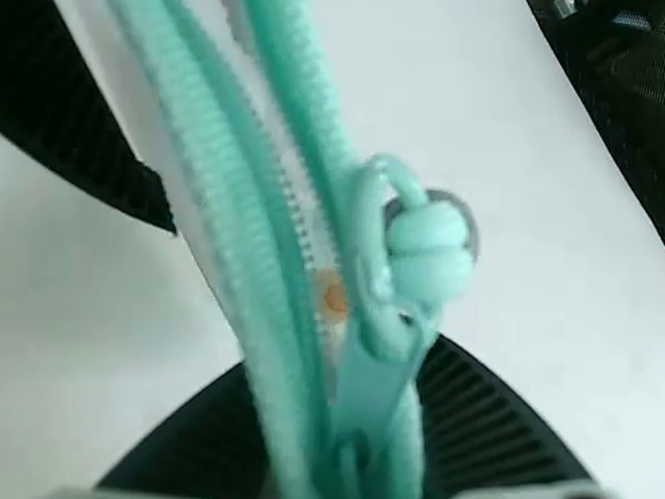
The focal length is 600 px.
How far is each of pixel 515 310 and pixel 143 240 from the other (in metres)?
0.257

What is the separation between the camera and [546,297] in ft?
1.467

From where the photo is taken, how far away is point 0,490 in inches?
9.79

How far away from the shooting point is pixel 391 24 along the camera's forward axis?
47.9 cm

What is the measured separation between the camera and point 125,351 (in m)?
0.290

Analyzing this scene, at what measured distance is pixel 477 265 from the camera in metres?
0.425

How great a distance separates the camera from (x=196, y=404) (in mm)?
102

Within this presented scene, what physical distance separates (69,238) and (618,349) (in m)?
0.396

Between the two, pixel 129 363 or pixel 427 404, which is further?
pixel 129 363

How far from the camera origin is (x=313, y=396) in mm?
99

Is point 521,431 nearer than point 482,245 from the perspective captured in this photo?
Yes

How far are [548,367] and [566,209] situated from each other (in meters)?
0.150

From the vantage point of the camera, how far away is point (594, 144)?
0.559 meters

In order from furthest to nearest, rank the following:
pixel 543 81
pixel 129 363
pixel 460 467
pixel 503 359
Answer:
pixel 543 81 → pixel 503 359 → pixel 129 363 → pixel 460 467

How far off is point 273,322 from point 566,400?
38.1cm

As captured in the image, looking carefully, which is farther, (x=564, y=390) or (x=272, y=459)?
(x=564, y=390)

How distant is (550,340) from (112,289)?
29.8 cm

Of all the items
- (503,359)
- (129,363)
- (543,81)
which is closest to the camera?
(129,363)

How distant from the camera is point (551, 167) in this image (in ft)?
1.679

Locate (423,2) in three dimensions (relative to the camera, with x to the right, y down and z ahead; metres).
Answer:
(0.078, -0.212, 0.511)

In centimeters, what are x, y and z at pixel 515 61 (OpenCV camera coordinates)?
(16.9, -17.4, 54.6)

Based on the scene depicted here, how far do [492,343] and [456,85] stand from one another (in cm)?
21.7

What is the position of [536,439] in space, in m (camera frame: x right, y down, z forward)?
(0.030, 0.028, 0.089)
